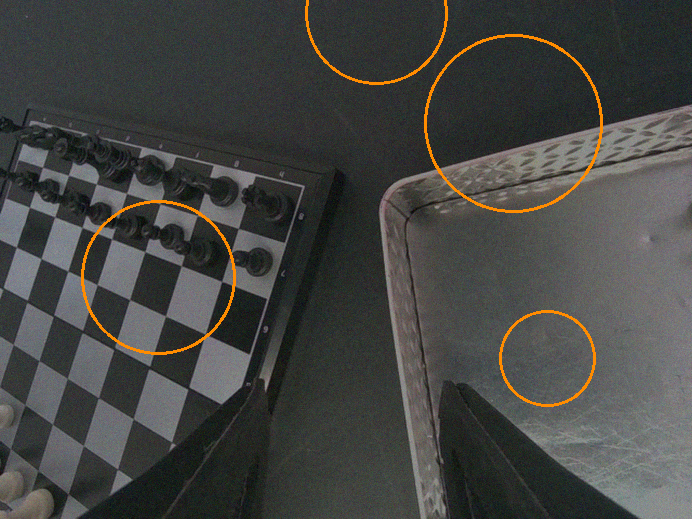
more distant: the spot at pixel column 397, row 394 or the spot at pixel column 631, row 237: the spot at pixel column 397, row 394
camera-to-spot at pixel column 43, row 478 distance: 271 millimeters
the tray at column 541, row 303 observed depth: 189 millimeters
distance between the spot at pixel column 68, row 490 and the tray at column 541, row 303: 298 millimeters
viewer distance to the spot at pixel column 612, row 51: 194 millimeters
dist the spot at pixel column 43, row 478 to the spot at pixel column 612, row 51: 405 millimeters
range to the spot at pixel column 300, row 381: 231 millimeters
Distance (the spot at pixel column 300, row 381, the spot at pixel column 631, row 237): 173 millimeters
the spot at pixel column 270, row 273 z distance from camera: 228 millimeters
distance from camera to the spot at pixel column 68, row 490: 262 millimeters
